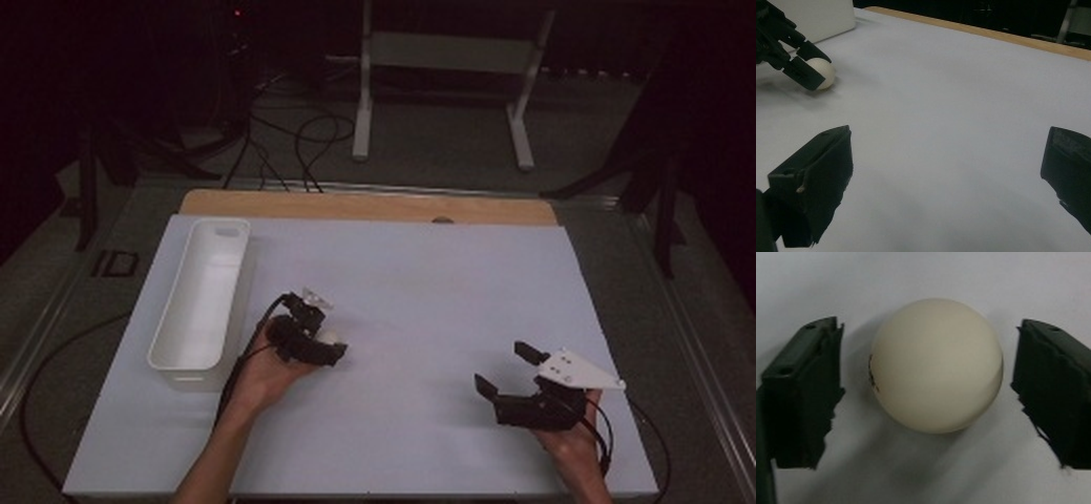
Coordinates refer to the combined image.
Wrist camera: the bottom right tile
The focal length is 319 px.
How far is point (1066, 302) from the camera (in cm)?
13.2
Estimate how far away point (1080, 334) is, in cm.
12.9
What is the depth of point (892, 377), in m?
0.09
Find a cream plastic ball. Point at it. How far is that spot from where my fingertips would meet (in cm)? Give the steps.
Where the fingertips would meet: at (926, 352), depth ≈ 11.4 cm
Cream plastic ball: at (935, 365), depth ≈ 8.5 cm
Ahead = object depth - fingertip depth = 8.5 - 11.4 = -2.9 cm
Right of the fingertips ≈ 0.0 cm
Down from the fingertips ≈ 0.2 cm
Straight-line distance = sqrt(ahead^2 + right^2 + down^2) = sqrt((-2.9)^2 + 0.0^2 + 0.2^2) = 2.9 cm
